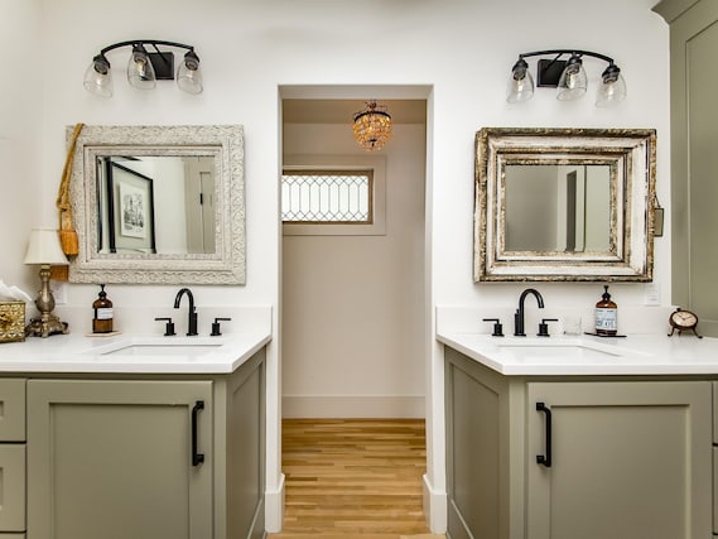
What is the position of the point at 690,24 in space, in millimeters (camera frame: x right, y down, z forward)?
(1492, -1100, 1734)

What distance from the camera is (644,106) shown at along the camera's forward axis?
1.87m

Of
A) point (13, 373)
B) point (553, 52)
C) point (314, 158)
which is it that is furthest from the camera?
point (314, 158)

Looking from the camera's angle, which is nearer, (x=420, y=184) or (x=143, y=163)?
(x=143, y=163)

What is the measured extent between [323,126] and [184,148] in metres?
1.45

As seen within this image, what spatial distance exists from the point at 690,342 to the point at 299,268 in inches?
94.7

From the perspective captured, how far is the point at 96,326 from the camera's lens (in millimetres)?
1762

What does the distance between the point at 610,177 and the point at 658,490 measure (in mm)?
1324

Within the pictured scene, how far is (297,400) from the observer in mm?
3109

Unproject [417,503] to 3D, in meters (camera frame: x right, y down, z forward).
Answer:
(0.30, 1.21, 2.02)

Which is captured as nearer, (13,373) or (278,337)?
(13,373)

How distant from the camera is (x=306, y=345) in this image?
10.2ft

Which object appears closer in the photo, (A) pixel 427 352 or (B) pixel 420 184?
(A) pixel 427 352

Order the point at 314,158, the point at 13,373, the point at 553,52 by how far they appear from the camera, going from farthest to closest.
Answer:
the point at 314,158 > the point at 553,52 > the point at 13,373

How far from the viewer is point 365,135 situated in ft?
8.32

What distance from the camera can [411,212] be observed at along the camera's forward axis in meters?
3.11

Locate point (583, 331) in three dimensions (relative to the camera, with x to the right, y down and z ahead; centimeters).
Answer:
(107, 29, 184)

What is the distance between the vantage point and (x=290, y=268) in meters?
3.11

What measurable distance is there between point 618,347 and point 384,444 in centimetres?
170

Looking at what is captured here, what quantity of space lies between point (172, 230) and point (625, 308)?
2.19 m

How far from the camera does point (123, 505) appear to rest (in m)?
1.19

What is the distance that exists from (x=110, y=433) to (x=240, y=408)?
0.39 m

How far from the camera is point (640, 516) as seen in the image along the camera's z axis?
1135mm
